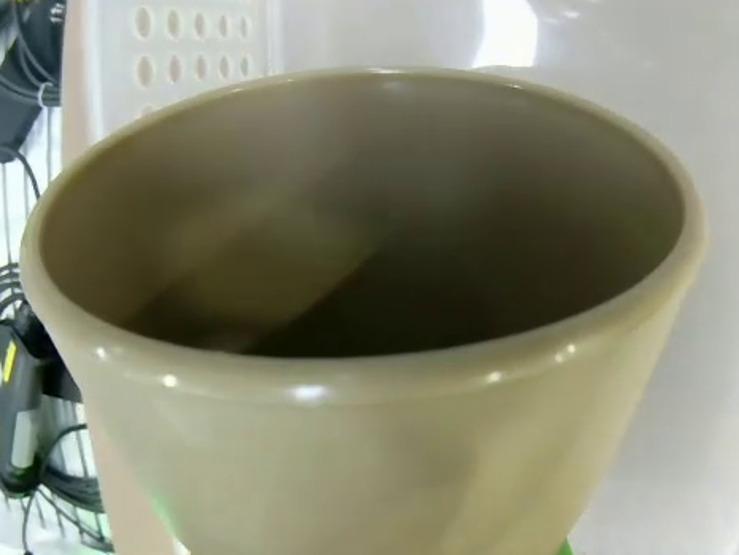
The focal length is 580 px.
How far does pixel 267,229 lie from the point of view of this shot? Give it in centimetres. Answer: 11.3 centimetres
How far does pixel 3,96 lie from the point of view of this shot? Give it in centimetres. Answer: 38.4 centimetres
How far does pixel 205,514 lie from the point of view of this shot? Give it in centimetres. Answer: 6.1 centimetres
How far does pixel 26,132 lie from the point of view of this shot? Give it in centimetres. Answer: 39.6 centimetres
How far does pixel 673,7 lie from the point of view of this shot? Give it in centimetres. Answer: 15.4 centimetres
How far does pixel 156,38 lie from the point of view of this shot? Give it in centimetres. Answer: 12.4 centimetres
